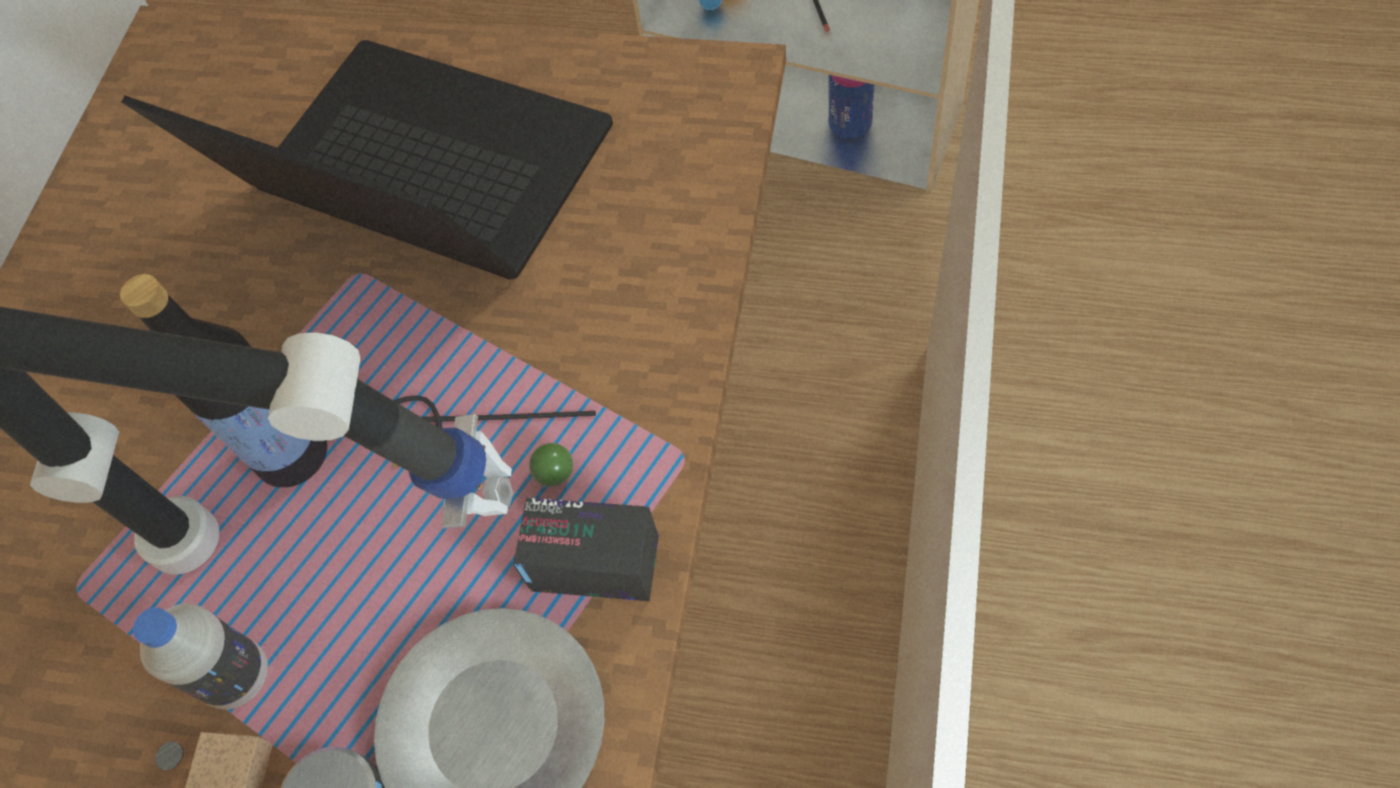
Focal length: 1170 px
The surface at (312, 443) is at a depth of 1146 millimetres.
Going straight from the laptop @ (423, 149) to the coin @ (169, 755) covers 691 millimetres.
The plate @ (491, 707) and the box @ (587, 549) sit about 167 millimetres from each other.
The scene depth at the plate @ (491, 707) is 1037 millimetres.
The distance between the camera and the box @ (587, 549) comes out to 1025 millimetres.
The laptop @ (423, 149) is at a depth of 1341 millimetres.
